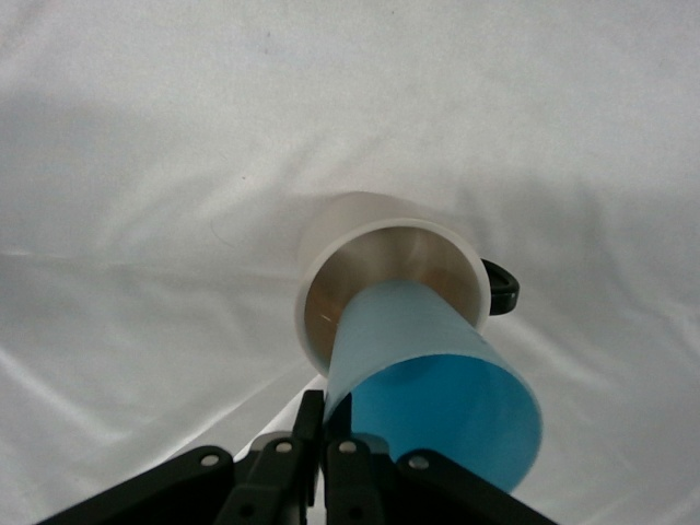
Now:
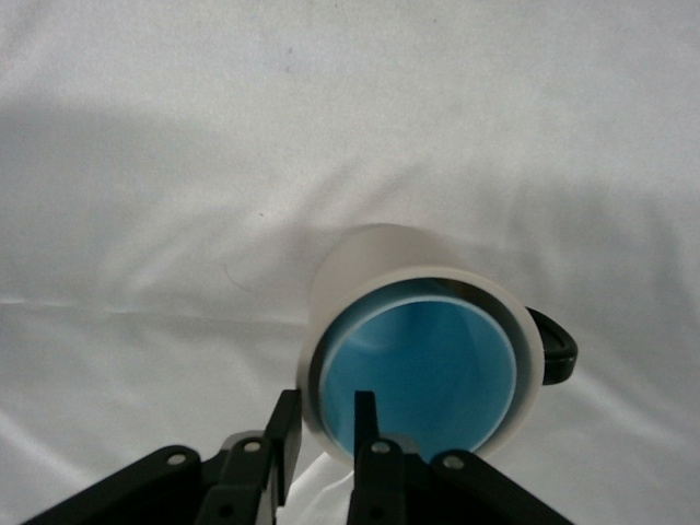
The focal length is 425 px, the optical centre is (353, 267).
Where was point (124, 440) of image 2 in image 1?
[119, 381]
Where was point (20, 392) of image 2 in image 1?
[26, 336]
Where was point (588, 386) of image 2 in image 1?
[528, 334]
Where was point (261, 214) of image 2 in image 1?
[243, 178]
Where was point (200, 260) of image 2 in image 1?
[189, 218]
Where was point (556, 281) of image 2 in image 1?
[499, 241]
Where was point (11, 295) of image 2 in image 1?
[19, 248]
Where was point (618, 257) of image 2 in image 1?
[552, 221]
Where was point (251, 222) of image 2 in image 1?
[234, 185]
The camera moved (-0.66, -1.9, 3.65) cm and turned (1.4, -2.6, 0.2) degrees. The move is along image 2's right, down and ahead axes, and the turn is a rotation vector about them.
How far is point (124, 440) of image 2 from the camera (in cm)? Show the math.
In image 1: (119, 381)
Lens distortion: small
With the camera's turn undone = (119, 381) rotated by (-1.4, 2.6, -0.2) degrees = (142, 390)
Disparity in y = 390 − 440 = -50 px
Pixels from centre = 390 − 267 = 123 px
Depth = (focal length × move down − pixels from centre × move ahead) ÷ disparity = (425 × (-1.9) − 123 × 3.65) ÷ (-50) = (-807.5 − 448.95) ÷ (-50) = -1256.45 ÷ (-50) = 25.1 cm
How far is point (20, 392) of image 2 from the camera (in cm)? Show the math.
In image 1: (26, 336)
Lens distortion: small
With the camera's turn undone = (26, 336) rotated by (-1.4, 2.6, -0.2) degrees = (55, 345)
Disparity in y = 345 − 392 = -47 px
Pixels from centre = 345 − 267 = 78 px
Depth = (focal length × move down − pixels from centre × move ahead) ÷ disparity = (425 × (-1.9) − 78 × 3.65) ÷ (-47) = (-807.5 − 284.7) ÷ (-47) = -1092.2 ÷ (-47) = 23.2 cm
